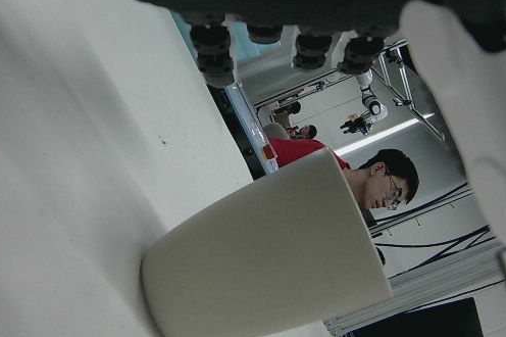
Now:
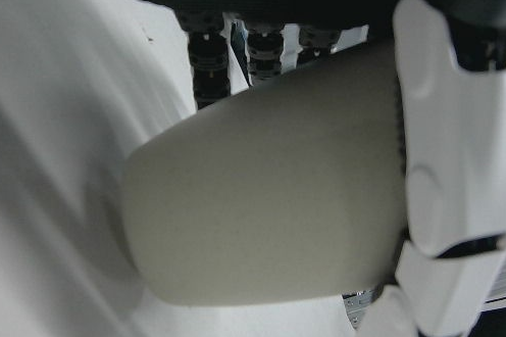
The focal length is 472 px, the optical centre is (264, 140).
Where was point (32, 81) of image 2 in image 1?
[118, 226]
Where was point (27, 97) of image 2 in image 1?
[118, 239]
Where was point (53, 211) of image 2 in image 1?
[141, 310]
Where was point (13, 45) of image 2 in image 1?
[107, 206]
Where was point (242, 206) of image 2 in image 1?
[256, 308]
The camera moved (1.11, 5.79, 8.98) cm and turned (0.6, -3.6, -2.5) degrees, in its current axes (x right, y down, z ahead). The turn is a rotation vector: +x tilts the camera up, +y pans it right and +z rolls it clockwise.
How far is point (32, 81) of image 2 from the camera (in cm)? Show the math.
In image 1: (118, 226)
Lens distortion: small
With the camera's turn undone = (118, 226) rotated by (-0.6, 3.6, 2.5) degrees = (146, 224)
Shift in y = 224 - 81 = 143 px
Pixels from centre = 224 - 140 = 84 px
Depth = (focal length * move down - pixels from centre * move ahead) / shift = (472 * 5.79 - 84 * 8.98) / 143 = (2732.88 - 754.32) / 143 = 1978.56 / 143 = 13.8 cm
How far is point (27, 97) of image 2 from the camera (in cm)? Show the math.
In image 1: (118, 239)
Lens distortion: small
With the camera's turn undone = (118, 239) rotated by (-0.6, 3.6, 2.5) degrees = (145, 237)
Shift in y = 237 - 97 = 140 px
Pixels from centre = 237 - 140 = 97 px
Depth = (focal length * move down - pixels from centre * move ahead) / shift = (472 * 5.79 - 97 * 8.98) / 140 = (2732.88 - 871.06) / 140 = 1861.82 / 140 = 13.3 cm
